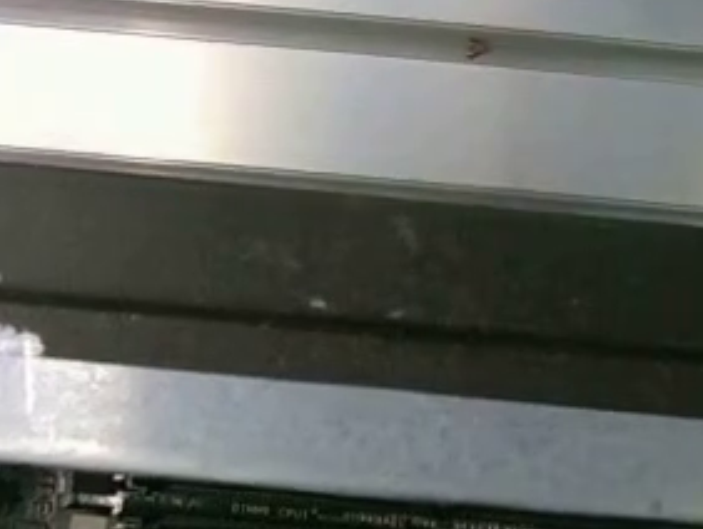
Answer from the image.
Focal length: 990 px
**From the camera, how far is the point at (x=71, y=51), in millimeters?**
248 mm

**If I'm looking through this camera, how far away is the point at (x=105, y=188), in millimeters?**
63 mm

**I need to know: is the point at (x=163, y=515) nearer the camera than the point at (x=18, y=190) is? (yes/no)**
no

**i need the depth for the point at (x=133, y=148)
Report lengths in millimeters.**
244 mm

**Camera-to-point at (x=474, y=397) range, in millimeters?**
61 mm

